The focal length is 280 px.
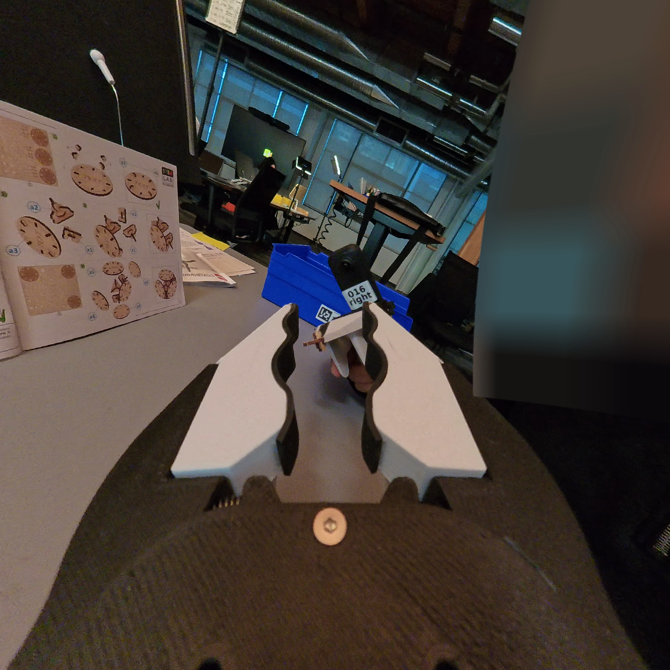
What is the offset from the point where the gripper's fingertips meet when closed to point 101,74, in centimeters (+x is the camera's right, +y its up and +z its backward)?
(-21.4, 22.4, -10.5)

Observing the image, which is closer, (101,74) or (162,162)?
(101,74)

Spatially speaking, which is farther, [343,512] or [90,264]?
[90,264]

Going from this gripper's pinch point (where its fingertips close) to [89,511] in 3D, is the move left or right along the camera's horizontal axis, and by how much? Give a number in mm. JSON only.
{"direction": "left", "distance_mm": 54}

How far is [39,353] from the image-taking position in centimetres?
22.1

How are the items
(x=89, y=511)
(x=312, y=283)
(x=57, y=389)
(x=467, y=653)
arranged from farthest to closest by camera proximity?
1. (x=312, y=283)
2. (x=57, y=389)
3. (x=89, y=511)
4. (x=467, y=653)

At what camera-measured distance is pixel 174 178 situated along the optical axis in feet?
1.088

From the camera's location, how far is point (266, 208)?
2.508m

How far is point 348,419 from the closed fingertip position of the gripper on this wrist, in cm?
20.9

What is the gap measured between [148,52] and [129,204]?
17.1 centimetres

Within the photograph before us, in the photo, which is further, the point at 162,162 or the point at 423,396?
the point at 162,162

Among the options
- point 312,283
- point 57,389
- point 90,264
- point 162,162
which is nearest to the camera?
point 57,389

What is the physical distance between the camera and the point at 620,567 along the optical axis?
8.00 inches

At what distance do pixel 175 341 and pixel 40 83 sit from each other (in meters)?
0.227

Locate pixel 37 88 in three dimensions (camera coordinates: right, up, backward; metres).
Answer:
(-0.228, 0.189, -0.216)

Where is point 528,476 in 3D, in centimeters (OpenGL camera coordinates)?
(4.3, -3.1, -6.2)

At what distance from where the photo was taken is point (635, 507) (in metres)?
0.205

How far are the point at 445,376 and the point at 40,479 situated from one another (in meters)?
0.218

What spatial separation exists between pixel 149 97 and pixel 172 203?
4.21 inches

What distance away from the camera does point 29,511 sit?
0.142m

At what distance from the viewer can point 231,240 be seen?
2.321 metres

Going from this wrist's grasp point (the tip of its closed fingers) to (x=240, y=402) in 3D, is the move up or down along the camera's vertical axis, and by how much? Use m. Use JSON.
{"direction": "down", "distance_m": 0.034}

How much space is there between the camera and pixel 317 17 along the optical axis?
3.757 meters

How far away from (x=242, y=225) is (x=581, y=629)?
8.571ft

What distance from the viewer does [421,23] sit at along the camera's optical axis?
3237 millimetres

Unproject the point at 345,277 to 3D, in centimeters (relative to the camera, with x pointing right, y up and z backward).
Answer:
(1.4, 7.5, -36.5)

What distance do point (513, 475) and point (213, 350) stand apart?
0.319 meters
